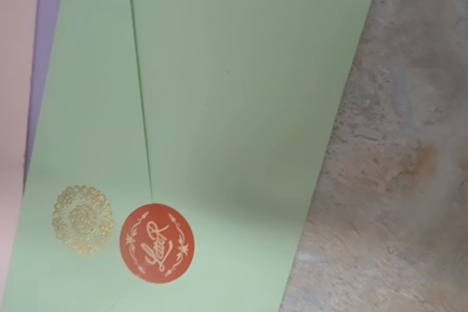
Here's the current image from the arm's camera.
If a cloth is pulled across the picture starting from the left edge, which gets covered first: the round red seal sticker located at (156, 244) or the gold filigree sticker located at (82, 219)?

The gold filigree sticker

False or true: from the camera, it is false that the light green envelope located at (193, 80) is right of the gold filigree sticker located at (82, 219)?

False

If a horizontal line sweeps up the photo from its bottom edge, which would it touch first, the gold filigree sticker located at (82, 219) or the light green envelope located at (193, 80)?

The gold filigree sticker

